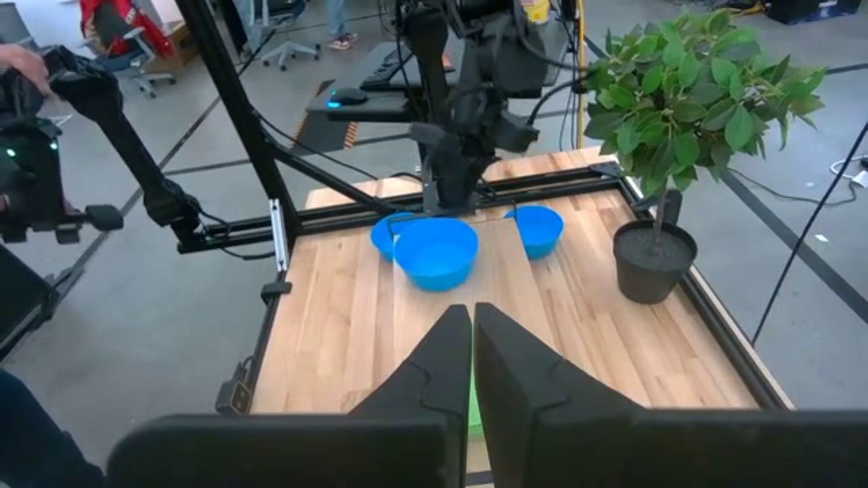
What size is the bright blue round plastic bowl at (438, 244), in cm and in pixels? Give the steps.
Physical size: about 11.1 cm
Edge pixels: (395, 254), (475, 254)
Size in the image = 475 - 395 = 80 px
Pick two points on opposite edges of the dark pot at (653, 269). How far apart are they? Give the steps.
Physical size: about 10.4 cm
Edge pixels: (655, 237), (655, 302)
Size in the image = 302 - 237 = 65 px
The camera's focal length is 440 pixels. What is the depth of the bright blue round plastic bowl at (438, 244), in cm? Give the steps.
Depth = focal length * physical size / size in the image = 440 * 11.1 / 80 = 61.0 cm
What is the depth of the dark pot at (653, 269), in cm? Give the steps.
Depth = focal length * physical size / size in the image = 440 * 10.4 / 65 = 70.4 cm
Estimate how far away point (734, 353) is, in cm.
62.1
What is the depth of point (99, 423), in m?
1.680
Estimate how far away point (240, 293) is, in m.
2.100
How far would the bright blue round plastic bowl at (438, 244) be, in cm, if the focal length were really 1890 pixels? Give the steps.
Depth = focal length * physical size / size in the image = 1890 * 11.1 / 80 = 262.2 cm
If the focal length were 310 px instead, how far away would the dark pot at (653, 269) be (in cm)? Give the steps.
Depth = focal length * physical size / size in the image = 310 * 10.4 / 65 = 49.6 cm
